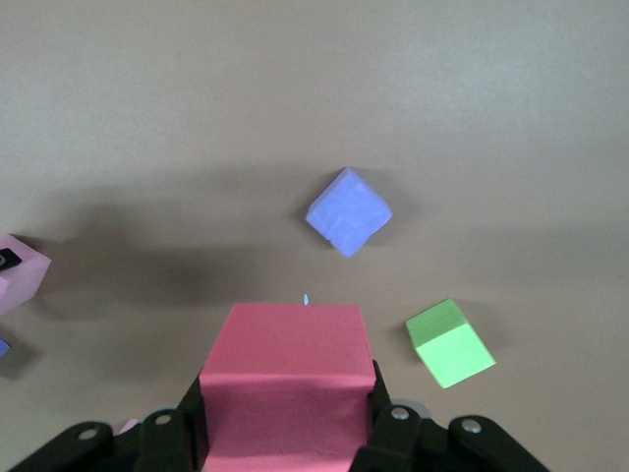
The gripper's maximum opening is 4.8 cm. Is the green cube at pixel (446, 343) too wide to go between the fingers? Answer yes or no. Yes
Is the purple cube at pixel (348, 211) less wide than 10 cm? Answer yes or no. Yes
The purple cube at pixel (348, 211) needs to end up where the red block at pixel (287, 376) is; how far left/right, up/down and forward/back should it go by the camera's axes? 3.9 cm to the left, then 6.8 cm down, then 23.4 cm back
